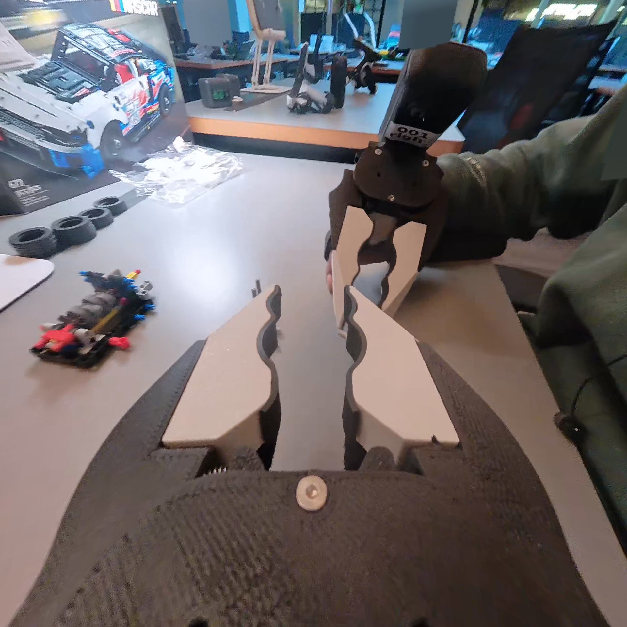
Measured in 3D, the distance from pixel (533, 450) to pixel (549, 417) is 4 centimetres.
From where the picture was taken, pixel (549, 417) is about 21 centimetres away.
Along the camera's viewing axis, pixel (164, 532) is 5 centimetres out.
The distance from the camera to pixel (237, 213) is 44 centimetres.
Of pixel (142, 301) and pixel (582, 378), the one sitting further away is pixel (142, 301).
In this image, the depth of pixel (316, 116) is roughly 70 centimetres.
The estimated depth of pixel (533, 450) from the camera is 19 centimetres.
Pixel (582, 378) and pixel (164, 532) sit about 29 centimetres from each other.
